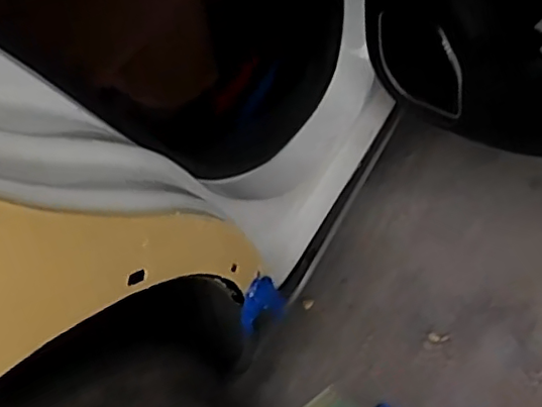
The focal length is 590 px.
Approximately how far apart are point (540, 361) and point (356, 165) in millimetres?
494

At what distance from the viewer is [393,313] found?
112.4 cm

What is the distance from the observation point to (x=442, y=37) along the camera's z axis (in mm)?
793

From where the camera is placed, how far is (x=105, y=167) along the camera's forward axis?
45.7cm

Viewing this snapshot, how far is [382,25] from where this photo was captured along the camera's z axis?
0.876 m

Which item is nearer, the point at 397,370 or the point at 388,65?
the point at 388,65

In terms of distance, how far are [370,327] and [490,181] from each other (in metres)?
0.438

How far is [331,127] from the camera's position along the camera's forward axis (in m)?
1.012

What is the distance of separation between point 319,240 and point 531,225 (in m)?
0.563

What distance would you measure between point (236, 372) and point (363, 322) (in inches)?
15.29

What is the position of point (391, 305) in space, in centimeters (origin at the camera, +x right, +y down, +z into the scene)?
(23.4, 19.8, 112.7)

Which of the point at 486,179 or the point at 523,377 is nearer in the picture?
the point at 523,377

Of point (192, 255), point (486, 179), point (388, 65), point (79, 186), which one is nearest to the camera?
point (79, 186)

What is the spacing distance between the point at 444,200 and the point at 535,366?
0.426m

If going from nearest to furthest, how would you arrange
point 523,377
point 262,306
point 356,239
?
point 262,306
point 523,377
point 356,239

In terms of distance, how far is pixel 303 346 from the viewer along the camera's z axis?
3.595ft

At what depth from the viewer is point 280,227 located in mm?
845

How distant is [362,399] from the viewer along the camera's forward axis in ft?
3.464

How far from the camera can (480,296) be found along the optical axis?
3.819 feet

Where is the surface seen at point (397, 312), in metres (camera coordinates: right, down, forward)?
(0.246, 0.212, 1.126)

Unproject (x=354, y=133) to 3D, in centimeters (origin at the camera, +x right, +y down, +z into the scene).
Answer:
(14.9, -12.3, 102.6)

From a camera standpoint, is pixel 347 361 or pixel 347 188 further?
pixel 347 361

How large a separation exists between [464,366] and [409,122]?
57.2 cm
